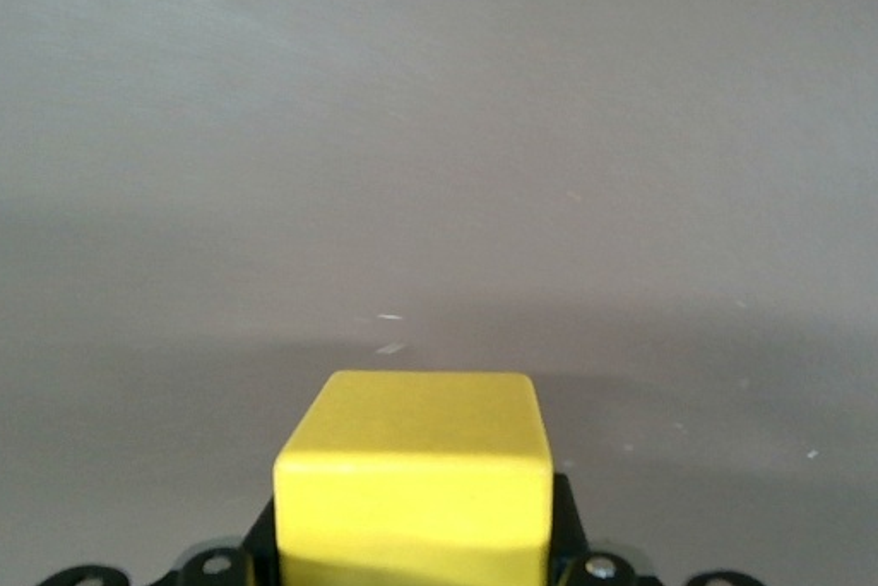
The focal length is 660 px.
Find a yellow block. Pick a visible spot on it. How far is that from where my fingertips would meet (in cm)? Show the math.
Where the fingertips would meet: at (431, 509), depth: about 16.4 cm
Yellow block: at (411, 478), depth: about 11.5 cm
Forward = object depth - fingertip depth = 11.5 - 16.4 = -4.9 cm
Right of the fingertips: about 0.0 cm
Down from the fingertips: about -2.3 cm
Distance = sqrt(forward^2 + right^2 + down^2) = sqrt((-4.9)^2 + 0.0^2 + (-2.3)^2) = 5.4 cm
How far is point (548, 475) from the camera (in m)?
0.12
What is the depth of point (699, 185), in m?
0.21
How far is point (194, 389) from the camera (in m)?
0.22
